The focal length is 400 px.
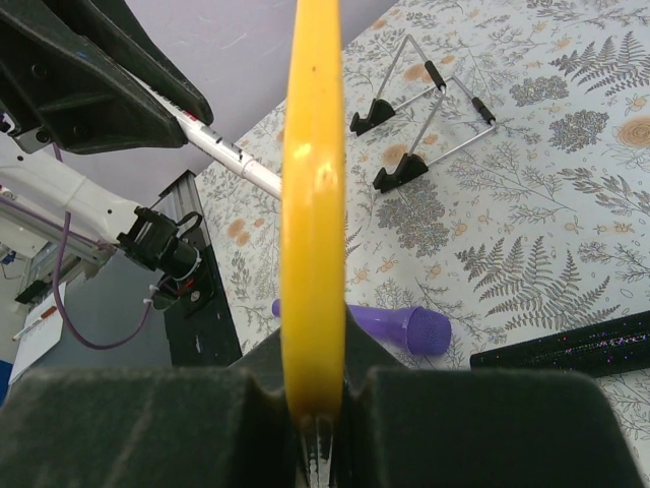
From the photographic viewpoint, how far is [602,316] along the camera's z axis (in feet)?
1.116

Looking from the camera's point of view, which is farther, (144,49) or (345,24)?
(345,24)

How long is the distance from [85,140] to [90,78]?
0.134 ft

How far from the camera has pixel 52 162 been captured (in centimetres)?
51.6

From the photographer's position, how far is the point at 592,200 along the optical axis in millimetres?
397

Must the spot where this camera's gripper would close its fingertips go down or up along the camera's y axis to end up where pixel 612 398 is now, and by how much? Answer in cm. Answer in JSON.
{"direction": "down", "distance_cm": 9.8}

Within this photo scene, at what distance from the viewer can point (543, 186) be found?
17.04 inches

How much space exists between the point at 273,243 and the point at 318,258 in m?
0.576

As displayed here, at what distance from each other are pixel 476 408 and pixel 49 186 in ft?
2.021

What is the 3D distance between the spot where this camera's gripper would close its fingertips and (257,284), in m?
0.461

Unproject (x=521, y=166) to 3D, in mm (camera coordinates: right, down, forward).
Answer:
(228, -96, 461)

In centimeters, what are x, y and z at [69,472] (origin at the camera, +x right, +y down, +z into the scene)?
(-1.9, 1.7, 3.0)

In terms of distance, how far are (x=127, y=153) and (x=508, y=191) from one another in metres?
0.759

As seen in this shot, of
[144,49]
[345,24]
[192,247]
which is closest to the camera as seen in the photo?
[144,49]

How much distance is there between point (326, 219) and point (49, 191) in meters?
0.588

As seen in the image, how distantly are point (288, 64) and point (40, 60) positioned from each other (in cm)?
74.9

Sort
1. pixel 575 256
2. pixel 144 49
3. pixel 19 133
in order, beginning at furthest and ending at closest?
pixel 575 256 > pixel 19 133 > pixel 144 49

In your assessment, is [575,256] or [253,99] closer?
[575,256]

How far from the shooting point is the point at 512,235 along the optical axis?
423mm

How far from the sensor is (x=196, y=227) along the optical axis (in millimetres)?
765

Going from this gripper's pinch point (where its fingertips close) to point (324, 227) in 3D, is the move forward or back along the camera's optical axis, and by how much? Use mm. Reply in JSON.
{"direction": "back", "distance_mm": 92}

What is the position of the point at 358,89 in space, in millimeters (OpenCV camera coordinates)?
(60, -290, 730)

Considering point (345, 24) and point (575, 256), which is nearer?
point (575, 256)

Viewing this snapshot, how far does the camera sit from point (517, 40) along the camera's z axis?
575 millimetres

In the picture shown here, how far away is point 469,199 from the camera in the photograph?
47.5cm

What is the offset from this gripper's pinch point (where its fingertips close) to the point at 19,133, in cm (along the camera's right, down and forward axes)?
(-15.0, -7.6, 4.7)

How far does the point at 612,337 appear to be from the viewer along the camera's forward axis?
299 mm
